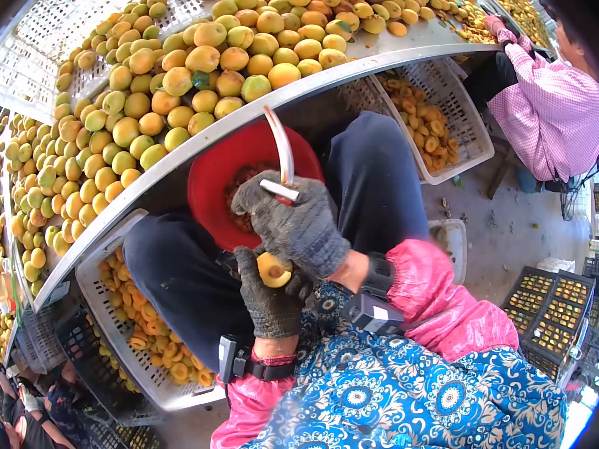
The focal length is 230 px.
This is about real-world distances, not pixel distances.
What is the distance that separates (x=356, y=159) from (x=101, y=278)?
771 mm

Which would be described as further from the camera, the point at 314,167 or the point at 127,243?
the point at 314,167

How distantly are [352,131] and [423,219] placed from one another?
0.525ft

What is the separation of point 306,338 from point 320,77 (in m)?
0.390

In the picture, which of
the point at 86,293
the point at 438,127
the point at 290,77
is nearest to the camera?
the point at 290,77

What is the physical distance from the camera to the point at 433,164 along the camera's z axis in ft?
2.107

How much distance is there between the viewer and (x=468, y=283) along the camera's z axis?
0.760 meters

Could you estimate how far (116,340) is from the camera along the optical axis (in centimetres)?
46.2

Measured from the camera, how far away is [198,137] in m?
0.278

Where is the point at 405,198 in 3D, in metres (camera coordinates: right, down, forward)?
(0.141, -0.036, 0.285)

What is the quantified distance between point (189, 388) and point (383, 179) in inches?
30.45

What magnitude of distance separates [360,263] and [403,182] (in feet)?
0.425

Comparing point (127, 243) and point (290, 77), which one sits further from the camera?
point (290, 77)

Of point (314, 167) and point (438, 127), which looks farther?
point (438, 127)

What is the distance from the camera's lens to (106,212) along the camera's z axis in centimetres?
26.5

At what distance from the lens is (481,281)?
29.93 inches

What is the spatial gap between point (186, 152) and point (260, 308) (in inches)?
9.02

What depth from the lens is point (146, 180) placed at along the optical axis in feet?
0.906

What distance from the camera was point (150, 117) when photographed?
285mm

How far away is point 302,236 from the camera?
0.203 m

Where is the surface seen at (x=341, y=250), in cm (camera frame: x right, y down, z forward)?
(4.2, 2.5, 22.7)

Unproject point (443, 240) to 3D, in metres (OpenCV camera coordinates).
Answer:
(0.563, 0.055, 0.775)

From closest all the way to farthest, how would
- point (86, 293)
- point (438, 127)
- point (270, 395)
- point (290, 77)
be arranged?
1. point (270, 395)
2. point (290, 77)
3. point (86, 293)
4. point (438, 127)
